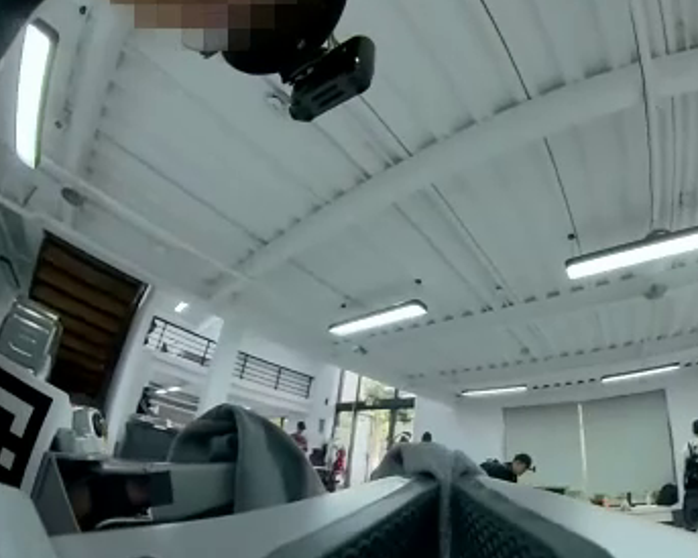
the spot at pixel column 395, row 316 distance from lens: 2.81 m.
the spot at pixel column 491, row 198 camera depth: 1.88 m.
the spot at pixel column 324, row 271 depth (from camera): 3.11 m.
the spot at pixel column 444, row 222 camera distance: 2.18 m.
